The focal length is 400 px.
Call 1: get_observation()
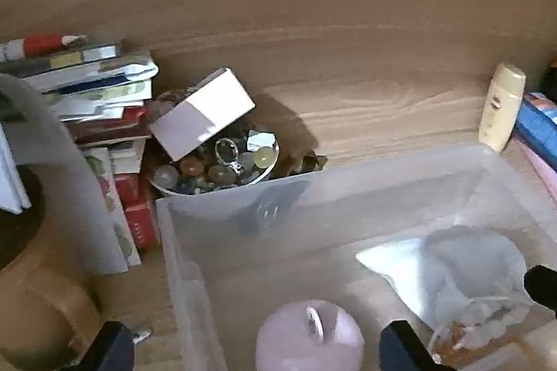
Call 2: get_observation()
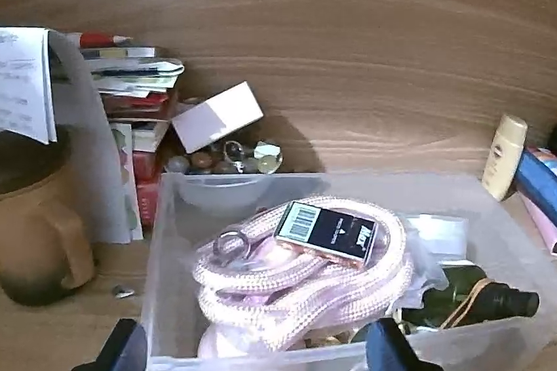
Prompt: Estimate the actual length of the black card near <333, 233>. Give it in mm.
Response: 50 mm

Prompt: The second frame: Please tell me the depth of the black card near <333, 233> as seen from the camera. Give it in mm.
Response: 200 mm

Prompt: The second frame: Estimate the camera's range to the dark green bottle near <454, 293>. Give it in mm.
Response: 205 mm

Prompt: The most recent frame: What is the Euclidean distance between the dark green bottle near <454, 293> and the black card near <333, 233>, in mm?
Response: 80 mm

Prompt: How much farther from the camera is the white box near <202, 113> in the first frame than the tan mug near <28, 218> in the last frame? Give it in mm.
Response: 53 mm

